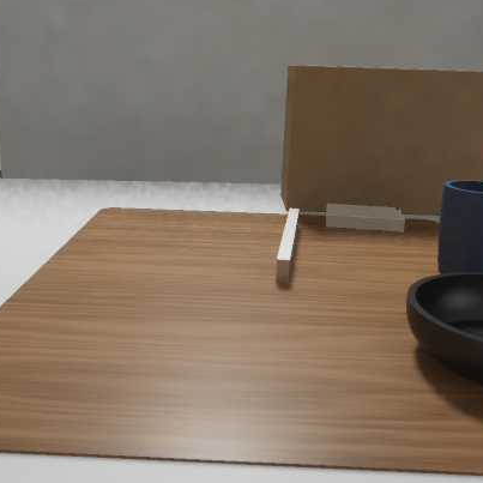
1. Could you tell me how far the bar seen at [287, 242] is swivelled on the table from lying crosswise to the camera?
Approx. 83°
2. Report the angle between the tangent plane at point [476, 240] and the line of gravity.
Approx. 4°
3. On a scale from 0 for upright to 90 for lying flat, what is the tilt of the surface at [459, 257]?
Approx. 6°
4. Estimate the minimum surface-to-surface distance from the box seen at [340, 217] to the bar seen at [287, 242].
Approx. 25 mm
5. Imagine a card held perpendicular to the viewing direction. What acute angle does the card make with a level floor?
Approx. 74°
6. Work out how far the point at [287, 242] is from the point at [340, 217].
Approx. 120 mm
